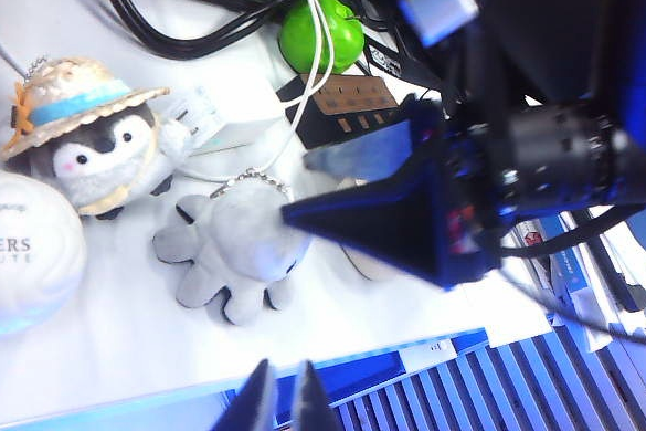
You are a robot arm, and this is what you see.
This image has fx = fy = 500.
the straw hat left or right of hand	left
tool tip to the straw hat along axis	12.5 cm
